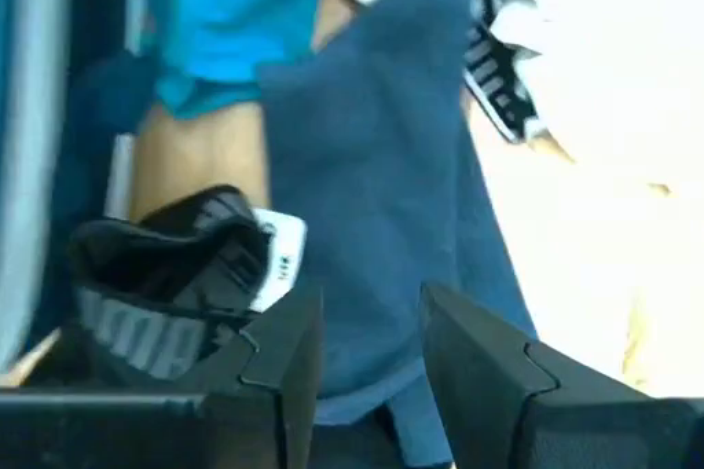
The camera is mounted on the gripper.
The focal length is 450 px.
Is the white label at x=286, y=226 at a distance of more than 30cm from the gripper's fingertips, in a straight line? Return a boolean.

false

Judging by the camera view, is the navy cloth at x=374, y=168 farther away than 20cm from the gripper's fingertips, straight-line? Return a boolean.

false

